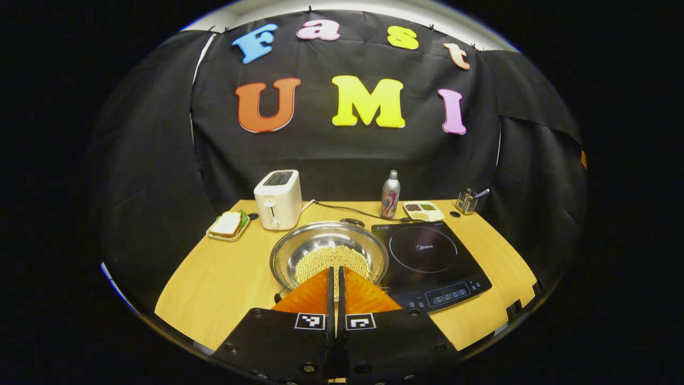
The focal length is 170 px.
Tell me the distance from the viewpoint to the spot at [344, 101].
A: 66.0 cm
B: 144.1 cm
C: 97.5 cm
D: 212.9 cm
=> A
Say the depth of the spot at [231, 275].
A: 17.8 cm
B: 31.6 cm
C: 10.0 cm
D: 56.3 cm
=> B
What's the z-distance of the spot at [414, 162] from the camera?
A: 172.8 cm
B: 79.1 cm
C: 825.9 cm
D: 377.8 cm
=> B
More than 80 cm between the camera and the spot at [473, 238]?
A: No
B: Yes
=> A
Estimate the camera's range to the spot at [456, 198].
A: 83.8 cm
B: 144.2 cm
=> A
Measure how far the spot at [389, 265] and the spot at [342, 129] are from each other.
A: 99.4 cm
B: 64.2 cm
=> B
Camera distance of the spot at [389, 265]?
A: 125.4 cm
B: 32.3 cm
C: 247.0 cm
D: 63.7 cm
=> B
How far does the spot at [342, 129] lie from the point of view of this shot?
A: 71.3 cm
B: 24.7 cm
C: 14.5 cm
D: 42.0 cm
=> A
